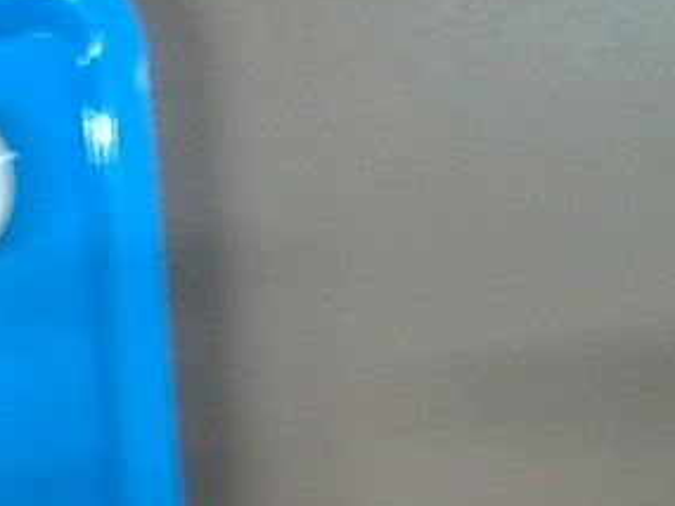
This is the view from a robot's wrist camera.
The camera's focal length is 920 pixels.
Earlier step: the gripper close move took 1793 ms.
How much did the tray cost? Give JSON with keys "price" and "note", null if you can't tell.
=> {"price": null, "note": "can't tell the price from a photo"}
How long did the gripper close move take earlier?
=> The gripper close move took 1793 ms.
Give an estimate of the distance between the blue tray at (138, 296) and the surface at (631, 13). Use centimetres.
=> 18.0 centimeters.
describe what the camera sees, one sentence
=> A slightly blurry view of the right edge of a shiny blue tray on a plain grey-brown surface, with a bit of something whitish cut off at the left edge.
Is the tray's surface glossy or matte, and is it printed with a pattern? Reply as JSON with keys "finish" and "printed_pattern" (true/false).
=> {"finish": "glossy", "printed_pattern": false}
